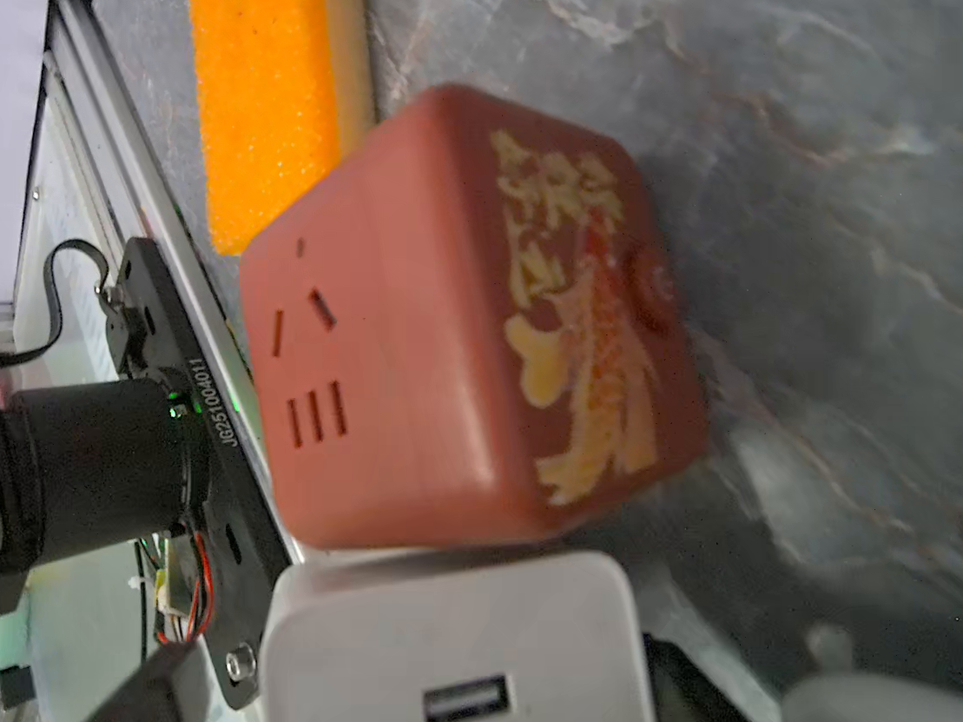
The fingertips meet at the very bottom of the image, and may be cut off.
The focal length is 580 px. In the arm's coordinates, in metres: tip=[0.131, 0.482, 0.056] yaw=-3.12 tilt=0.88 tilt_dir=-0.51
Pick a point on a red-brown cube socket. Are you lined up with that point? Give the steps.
Red-brown cube socket: at (457, 329)
Going straight down, the gripper lands at: (557, 597)
Offset right in the image ≈ 0.019 m (measured parallel to the ground, though from here the point appears left of the landing spot)
Offset up in the image ≈ 0.055 m
Image right, in the arm's axes = (cos(yaw), sin(yaw)) = (cos(-3.12), sin(-3.12)) = (-1.000, -0.022)
Image up, in the arm's axes = (-sin(yaw), cos(yaw)) = (0.022, -1.000)
Move = offset right × image right + offset up × image up = 0.019 × (-1.000, -0.022) + 0.055 × (0.022, -1.000) = (-0.018, -0.055) m
New position = tip + move = (0.131, 0.482) + (-0.018, -0.055) = (0.113, 0.427) m
Distance to move = √((-0.018)² + (-0.055)²) = 0.058 m
Lined up (within 0.02 m)? 0.058 ≥ 0.02, so no
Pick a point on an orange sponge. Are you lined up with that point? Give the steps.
Orange sponge: at (268, 40)
Going straight down, the gripper lands at: (557, 597)
Offset right in the image ≈ -0.080 m
Offset up in the image ≈ 0.127 m
Image right, in the arm's axes = (cos(yaw), sin(yaw)) = (cos(-3.12), sin(-3.12)) = (-1.000, -0.022)
Image up, in the arm's axes = (-sin(yaw), cos(yaw)) = (0.022, -1.000)
Move = offset right × image right + offset up × image up = -0.080 × (-1.000, -0.022) + 0.127 × (0.022, -1.000) = (0.083, -0.125) m
New position = tip + move = (0.131, 0.482) + (0.083, -0.125) = (0.214, 0.357) m
Distance to move = √(0.083² + (-0.125)²) = 0.150 m
Lined up (within 0.02 m)? 0.150 ≥ 0.02, so no
